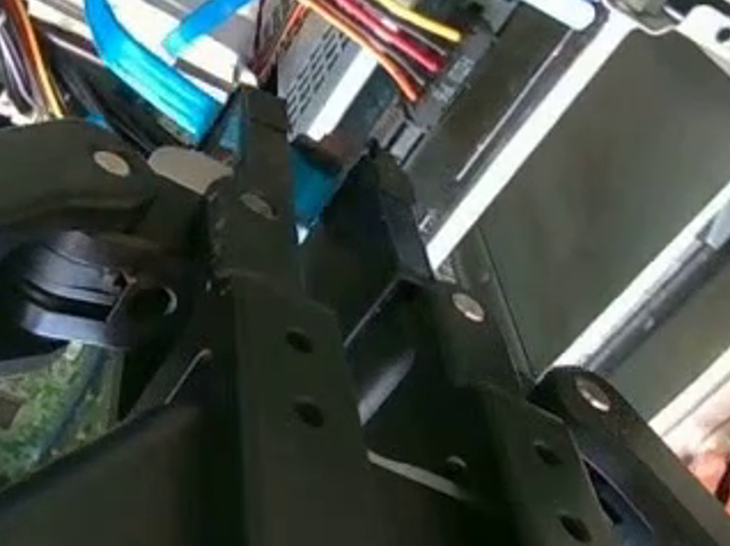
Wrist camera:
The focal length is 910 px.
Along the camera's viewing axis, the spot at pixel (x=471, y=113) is 20 centimetres out.
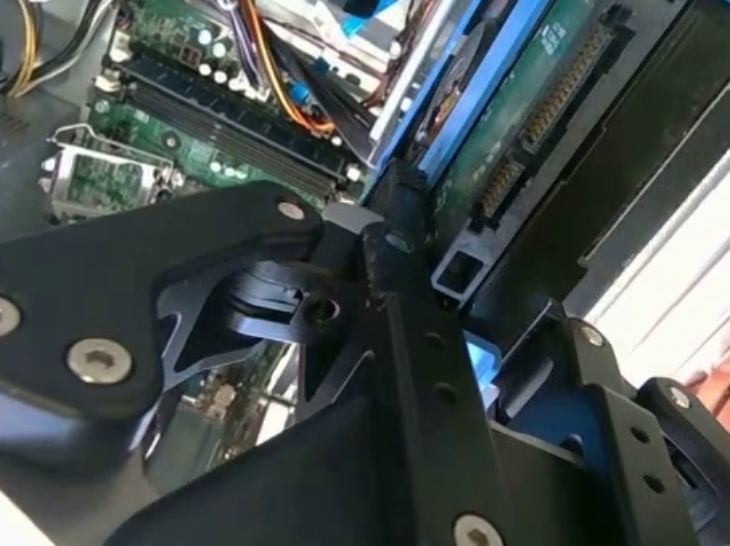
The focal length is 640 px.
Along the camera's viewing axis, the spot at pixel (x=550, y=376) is 12 centimetres out.
